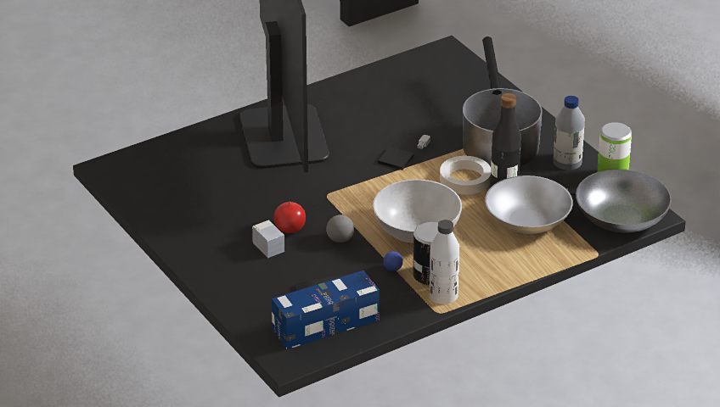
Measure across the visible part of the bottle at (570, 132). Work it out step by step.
Real size ≈ 6.1 cm
Edge pixels: (554, 131), (583, 133)
Size in pixels = √((583 - 554)² + (133 - 131)²) = 29 px
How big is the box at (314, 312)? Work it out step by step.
Real size ≈ 21.5 cm
Edge pixels: (272, 326), (378, 293)
Size in pixels = √((378 - 272)² + (326 - 293)²) = 111 px
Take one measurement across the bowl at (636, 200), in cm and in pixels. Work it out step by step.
Real size ≈ 19.4 cm
Edge pixels: (576, 200), (671, 200)
Size in pixels = 671 - 576 = 95 px
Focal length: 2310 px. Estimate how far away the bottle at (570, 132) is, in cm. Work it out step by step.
Distance from the camera = focal length · real size / size in pixels = 2310 · 6.1 / 29 = 485.9 cm
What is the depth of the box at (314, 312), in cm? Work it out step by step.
Distance from the camera = focal length · real size / size in pixels = 2310 · 21.5 / 111 = 447.4 cm
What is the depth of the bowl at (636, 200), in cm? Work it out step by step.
Distance from the camera = focal length · real size / size in pixels = 2310 · 19.4 / 95 = 471.7 cm
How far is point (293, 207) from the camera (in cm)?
470.5
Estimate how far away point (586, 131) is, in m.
6.607
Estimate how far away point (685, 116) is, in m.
6.671
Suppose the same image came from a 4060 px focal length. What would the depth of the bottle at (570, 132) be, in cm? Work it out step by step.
Distance from the camera = focal length · real size / size in pixels = 4060 · 6.1 / 29 = 854.0 cm
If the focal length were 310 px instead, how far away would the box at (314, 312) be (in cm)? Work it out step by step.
Distance from the camera = focal length · real size / size in pixels = 310 · 21.5 / 111 = 60.0 cm
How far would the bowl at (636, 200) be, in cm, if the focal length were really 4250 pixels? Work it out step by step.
Distance from the camera = focal length · real size / size in pixels = 4250 · 19.4 / 95 = 867.9 cm
